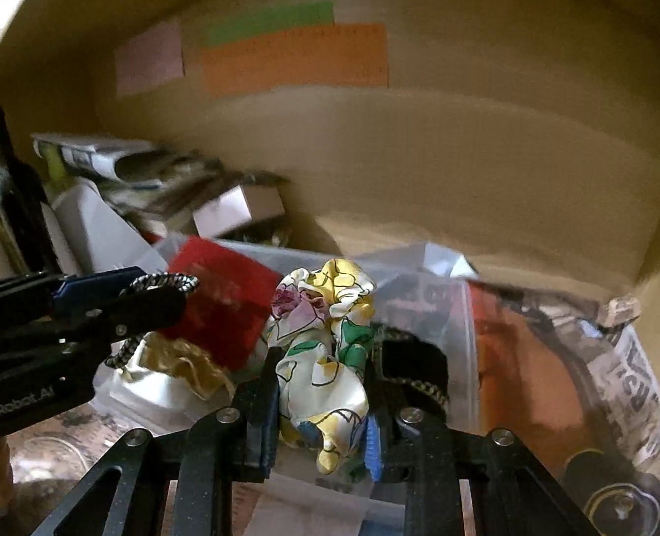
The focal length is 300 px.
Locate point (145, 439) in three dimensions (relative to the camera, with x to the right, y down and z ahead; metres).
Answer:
(-0.047, 0.044, 0.058)

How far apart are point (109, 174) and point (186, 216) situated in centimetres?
9.8

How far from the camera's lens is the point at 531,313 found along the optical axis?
0.925 feet

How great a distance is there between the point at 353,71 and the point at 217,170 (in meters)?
0.191

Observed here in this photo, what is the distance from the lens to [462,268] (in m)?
0.289

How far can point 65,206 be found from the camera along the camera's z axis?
0.744 feet

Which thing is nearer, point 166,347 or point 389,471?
point 389,471

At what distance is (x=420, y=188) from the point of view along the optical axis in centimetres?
27.6

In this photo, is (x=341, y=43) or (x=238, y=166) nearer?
(x=341, y=43)

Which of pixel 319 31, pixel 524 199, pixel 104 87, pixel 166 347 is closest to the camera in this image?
pixel 166 347

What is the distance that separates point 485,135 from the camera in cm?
22.5

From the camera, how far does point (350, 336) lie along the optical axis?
106mm

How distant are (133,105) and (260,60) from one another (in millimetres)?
220

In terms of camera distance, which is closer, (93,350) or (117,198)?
(93,350)

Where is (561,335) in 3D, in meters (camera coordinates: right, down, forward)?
(0.251, 0.067, 0.251)

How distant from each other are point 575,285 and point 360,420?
1.045ft

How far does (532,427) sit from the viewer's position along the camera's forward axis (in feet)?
0.551

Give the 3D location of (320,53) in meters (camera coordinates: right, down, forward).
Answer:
(-0.006, -0.200, 0.231)

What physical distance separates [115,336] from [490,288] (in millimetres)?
333

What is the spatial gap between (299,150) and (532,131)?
0.228 meters

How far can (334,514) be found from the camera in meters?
0.133

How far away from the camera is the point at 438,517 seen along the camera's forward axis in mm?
42

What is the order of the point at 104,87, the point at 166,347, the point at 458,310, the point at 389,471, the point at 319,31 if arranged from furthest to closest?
the point at 104,87 → the point at 319,31 → the point at 458,310 → the point at 166,347 → the point at 389,471
